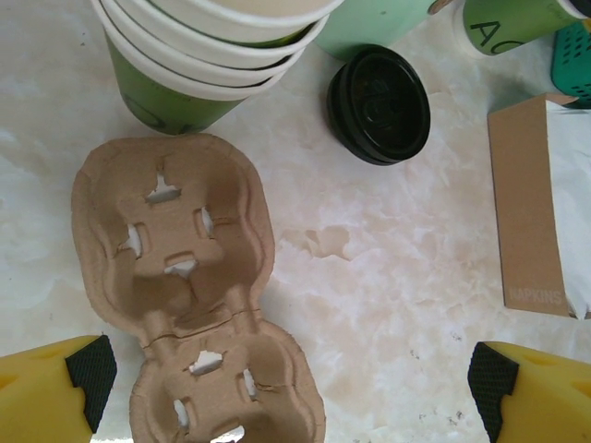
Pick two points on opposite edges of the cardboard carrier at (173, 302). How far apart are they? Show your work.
Physical size ≈ 8.9 cm
Opposite edges: (107, 321), (268, 276)
Size in the image = √((268 − 107)² + (321 − 276)²) = 167 px
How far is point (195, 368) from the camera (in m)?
0.237
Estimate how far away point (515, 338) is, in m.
0.374
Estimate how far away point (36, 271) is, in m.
0.205
